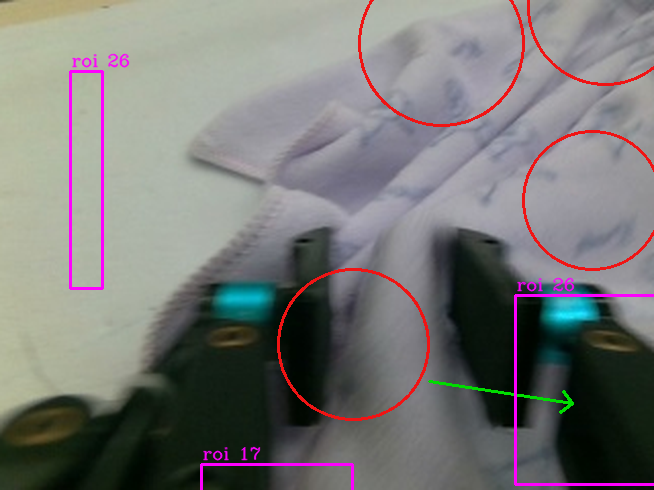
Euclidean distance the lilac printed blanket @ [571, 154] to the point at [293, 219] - 116 mm
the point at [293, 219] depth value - 122 mm
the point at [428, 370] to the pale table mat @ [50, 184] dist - 163 mm
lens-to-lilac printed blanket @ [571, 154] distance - 166 mm
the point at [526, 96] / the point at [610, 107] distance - 35 mm
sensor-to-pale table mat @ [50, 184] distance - 178 mm
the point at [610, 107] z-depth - 184 mm
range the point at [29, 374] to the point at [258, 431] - 116 mm
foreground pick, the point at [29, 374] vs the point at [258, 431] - the point at [258, 431]
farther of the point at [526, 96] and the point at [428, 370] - the point at [526, 96]
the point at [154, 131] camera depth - 199 mm
